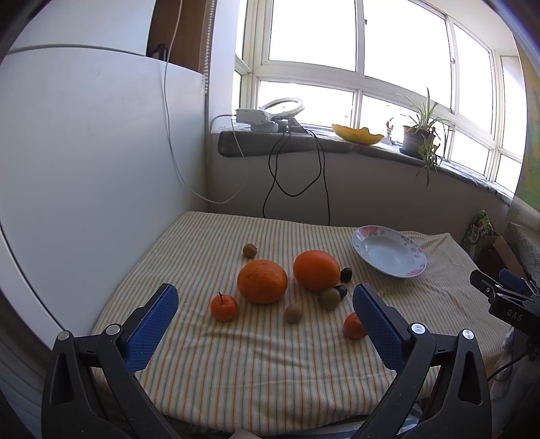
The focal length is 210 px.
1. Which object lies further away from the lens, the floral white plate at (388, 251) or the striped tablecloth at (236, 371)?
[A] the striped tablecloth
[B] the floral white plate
[B] the floral white plate
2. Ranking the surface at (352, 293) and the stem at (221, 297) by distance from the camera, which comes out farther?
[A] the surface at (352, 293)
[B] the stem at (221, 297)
[A] the surface at (352, 293)
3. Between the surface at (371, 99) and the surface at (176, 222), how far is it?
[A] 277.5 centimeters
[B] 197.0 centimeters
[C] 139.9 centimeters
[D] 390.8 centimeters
[C] 139.9 centimeters
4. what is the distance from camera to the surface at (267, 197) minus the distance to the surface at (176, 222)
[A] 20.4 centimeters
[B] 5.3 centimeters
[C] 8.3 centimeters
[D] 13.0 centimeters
[A] 20.4 centimeters
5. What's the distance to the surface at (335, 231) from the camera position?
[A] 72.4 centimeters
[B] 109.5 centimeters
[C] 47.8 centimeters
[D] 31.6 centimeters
[C] 47.8 centimeters
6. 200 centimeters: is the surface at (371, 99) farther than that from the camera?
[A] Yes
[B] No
[B] No
